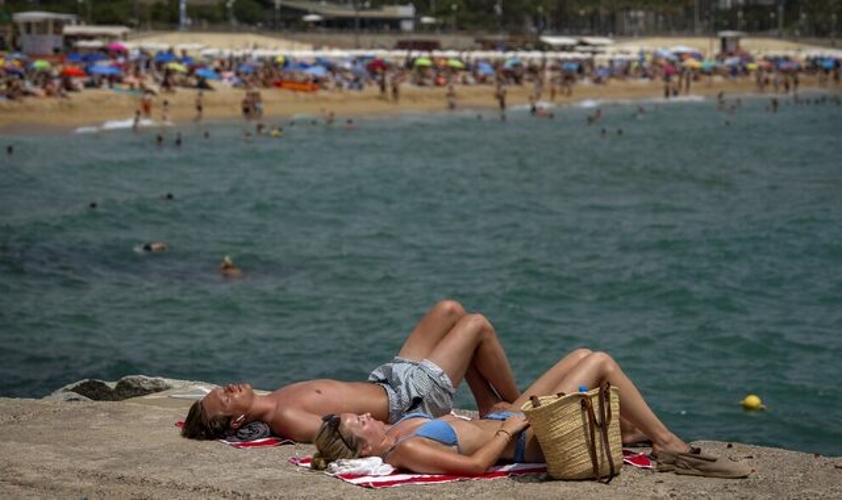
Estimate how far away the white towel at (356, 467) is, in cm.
580.9
